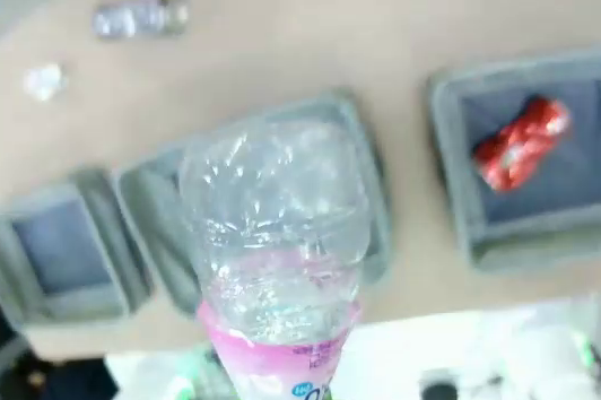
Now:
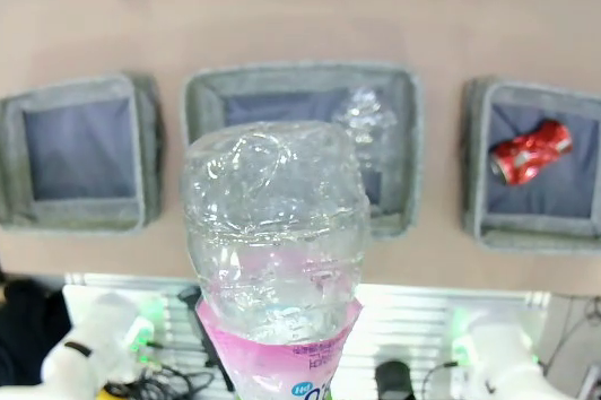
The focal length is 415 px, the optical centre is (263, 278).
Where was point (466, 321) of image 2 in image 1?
[508, 330]
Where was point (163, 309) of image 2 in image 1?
[197, 366]
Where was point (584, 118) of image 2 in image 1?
[582, 80]
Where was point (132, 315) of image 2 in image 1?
[168, 377]
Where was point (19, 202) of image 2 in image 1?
[33, 300]
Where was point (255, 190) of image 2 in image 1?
moved
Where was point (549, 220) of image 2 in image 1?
[566, 215]
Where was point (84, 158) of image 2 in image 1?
[73, 253]
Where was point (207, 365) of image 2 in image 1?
out of view
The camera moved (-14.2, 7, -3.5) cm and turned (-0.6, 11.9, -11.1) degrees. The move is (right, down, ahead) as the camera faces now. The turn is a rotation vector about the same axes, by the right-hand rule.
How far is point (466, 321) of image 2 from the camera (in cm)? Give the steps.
Same point in image 1: (508, 330)
Lens distortion: too large to triangulate
Depth ≈ 76.5 cm
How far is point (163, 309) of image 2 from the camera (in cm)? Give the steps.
Same point in image 1: (197, 366)
Lens distortion: small
Without the rotation = (197, 366) rotated by (0.6, -11.9, 11.1) degrees = (88, 343)
Shift in x = 88 - 163 = -75 px
Pixels from centre = 88 - 263 = -175 px
Depth = (focal length × move right - pixels from centre × move ahead) / shift = (415 × (-14.2) - (-175) × (-3.5)) / (-75) = (-5893 - 612.5) / (-75) = -6505.5 / (-75) = 86.7 cm
